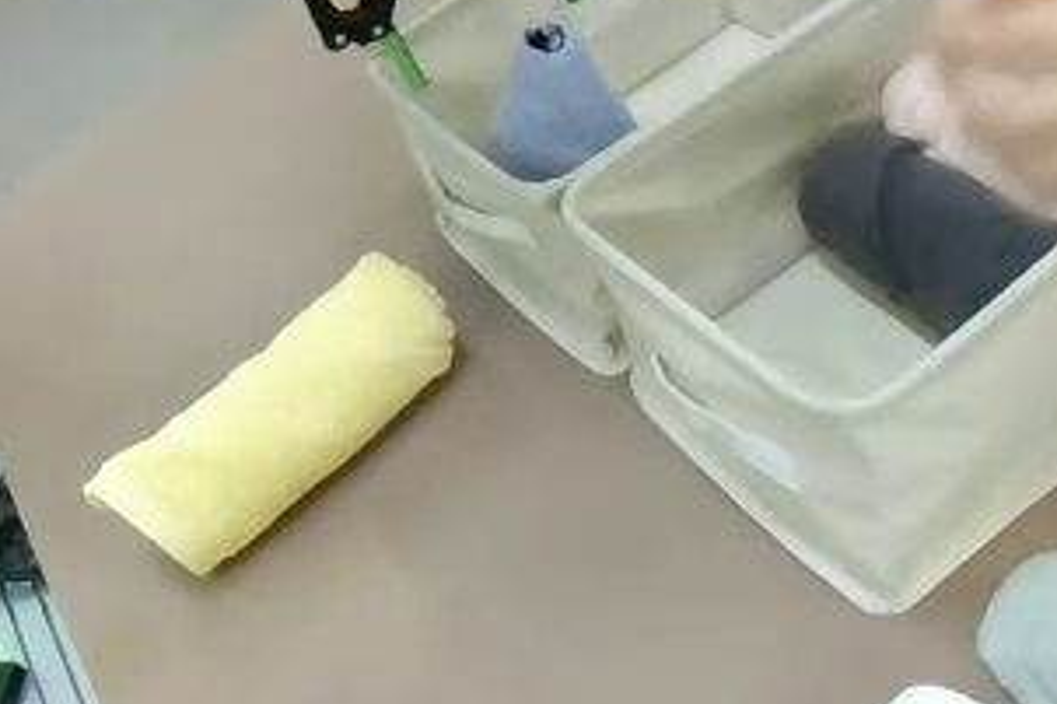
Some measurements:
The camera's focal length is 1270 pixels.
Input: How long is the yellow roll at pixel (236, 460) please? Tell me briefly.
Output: About 21.7 centimetres.
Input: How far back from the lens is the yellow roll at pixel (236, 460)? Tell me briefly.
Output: Its depth is about 70.1 centimetres.
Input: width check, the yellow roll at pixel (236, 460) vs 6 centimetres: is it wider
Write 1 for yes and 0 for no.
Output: 1
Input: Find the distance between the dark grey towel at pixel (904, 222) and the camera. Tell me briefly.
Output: About 61.6 centimetres.
